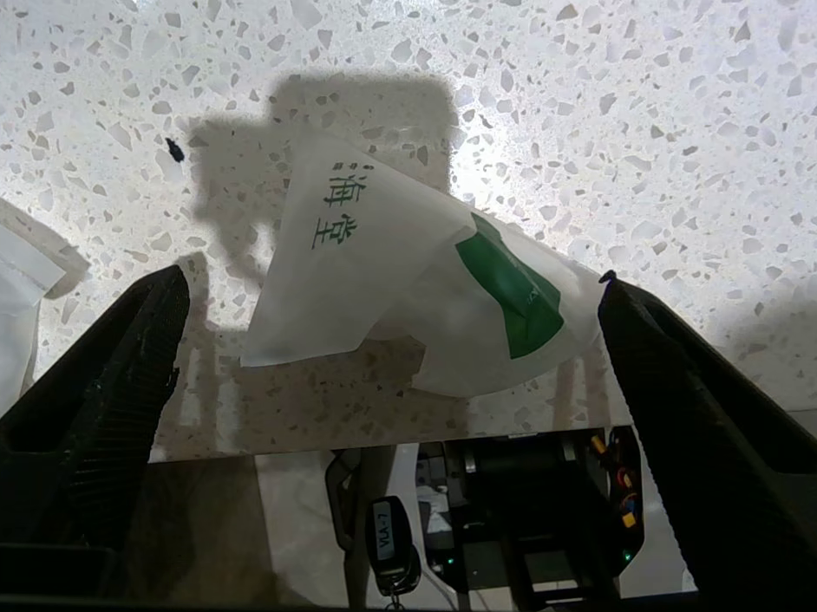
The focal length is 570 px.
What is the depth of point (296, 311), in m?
0.109
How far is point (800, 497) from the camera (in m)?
0.073
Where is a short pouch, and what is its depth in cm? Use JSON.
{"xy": [401, 287], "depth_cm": 10.9}
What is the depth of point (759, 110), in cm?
13.5
